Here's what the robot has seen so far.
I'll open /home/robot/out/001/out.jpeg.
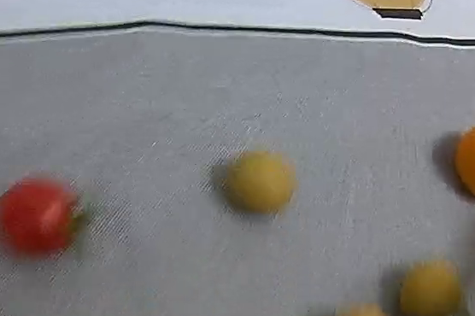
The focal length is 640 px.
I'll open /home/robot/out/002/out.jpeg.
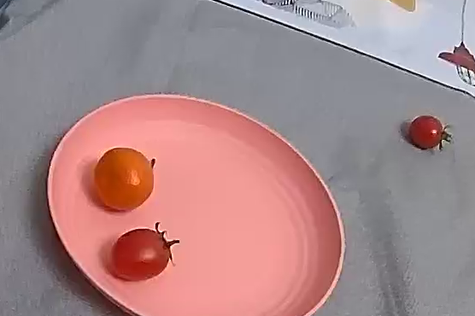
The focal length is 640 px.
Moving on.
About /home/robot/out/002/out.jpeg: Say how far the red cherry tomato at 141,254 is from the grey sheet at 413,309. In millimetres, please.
203 millimeters
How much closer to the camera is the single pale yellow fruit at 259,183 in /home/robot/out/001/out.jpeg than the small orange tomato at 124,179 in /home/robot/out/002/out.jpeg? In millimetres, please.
138 millimeters
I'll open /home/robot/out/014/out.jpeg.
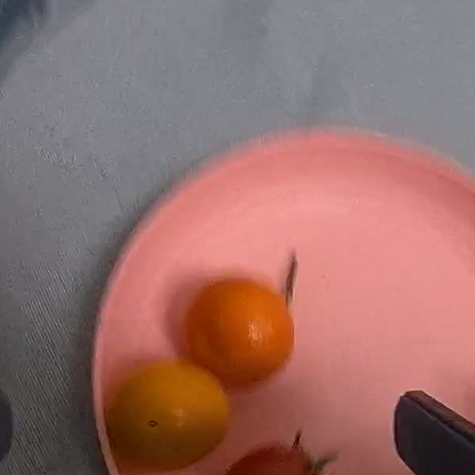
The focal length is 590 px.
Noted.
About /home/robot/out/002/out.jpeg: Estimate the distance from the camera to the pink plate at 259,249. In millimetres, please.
421 millimeters
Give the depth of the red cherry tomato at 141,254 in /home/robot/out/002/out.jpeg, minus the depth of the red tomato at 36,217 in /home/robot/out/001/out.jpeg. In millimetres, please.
139 millimeters
